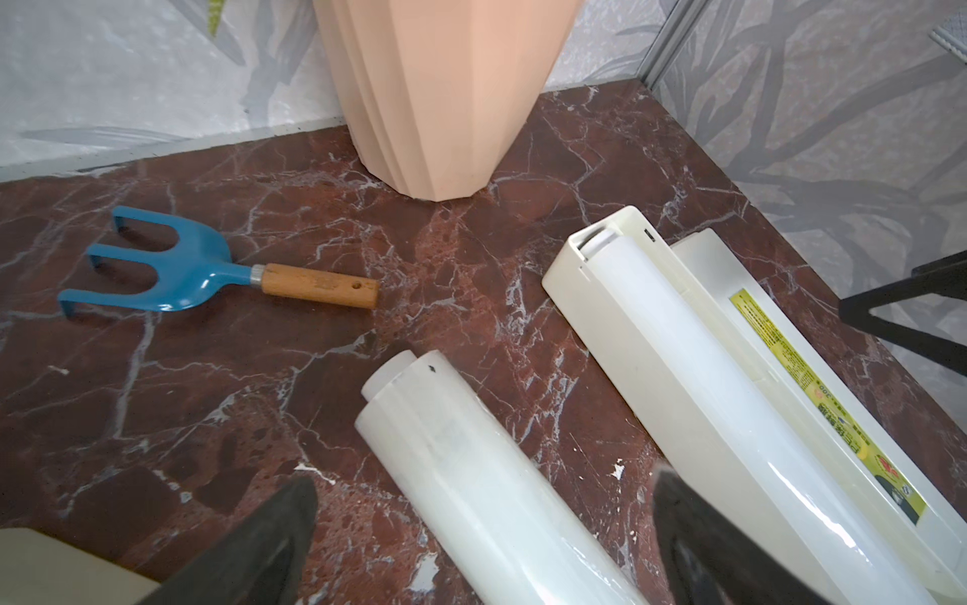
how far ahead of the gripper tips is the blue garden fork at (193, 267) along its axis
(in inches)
approx. 6in
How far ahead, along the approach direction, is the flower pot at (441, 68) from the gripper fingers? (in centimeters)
approx. 19cm
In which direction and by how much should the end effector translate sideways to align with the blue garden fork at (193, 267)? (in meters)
left 0.20m
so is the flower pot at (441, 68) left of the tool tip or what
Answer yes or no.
yes
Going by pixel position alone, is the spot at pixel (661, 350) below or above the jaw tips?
above
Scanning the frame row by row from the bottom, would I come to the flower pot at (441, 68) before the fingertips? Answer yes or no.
no
